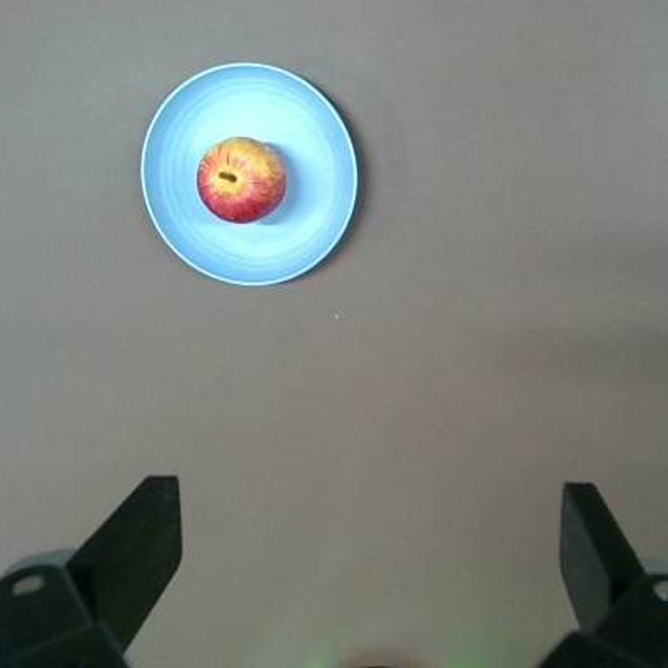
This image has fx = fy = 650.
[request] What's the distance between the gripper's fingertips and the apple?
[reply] 42.6 centimetres
